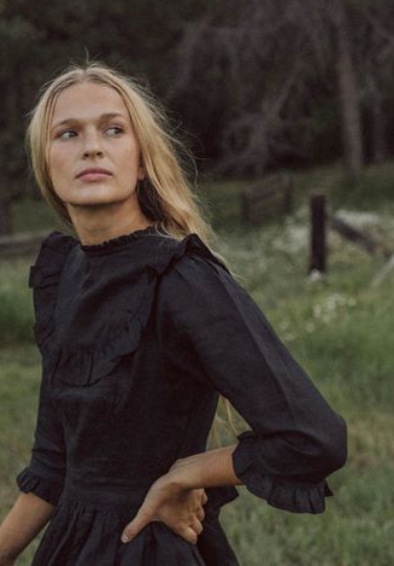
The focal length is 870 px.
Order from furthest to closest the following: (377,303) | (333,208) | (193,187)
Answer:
1. (333,208)
2. (377,303)
3. (193,187)

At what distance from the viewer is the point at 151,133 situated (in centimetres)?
178

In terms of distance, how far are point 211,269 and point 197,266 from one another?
0.09ft

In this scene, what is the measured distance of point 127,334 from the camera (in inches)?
64.0

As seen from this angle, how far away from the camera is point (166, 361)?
163 centimetres

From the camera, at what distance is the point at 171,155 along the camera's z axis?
1848 millimetres

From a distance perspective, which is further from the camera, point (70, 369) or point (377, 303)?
point (377, 303)

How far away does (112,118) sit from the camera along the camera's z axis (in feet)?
5.71

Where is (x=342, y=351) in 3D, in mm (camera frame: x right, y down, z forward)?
(1203, 563, 7305)

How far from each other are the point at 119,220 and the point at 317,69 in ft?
64.0

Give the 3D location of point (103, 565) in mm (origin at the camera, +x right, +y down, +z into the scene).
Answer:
(-173, 515, 1619)

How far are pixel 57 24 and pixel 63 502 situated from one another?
1996cm

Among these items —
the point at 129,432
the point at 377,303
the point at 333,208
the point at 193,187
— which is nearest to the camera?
the point at 129,432

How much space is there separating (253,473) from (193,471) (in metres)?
0.12

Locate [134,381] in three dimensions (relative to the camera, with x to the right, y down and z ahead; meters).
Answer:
(-0.12, 0.18, 1.63)

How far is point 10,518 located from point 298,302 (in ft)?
22.6

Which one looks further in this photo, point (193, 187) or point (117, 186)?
point (193, 187)

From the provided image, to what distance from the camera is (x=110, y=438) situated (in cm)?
167

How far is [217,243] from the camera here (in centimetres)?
201

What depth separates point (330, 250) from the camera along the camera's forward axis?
12.1m

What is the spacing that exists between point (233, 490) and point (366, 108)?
3431cm

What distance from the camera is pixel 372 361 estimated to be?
6838 mm

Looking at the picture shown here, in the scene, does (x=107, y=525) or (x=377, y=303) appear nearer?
(x=107, y=525)
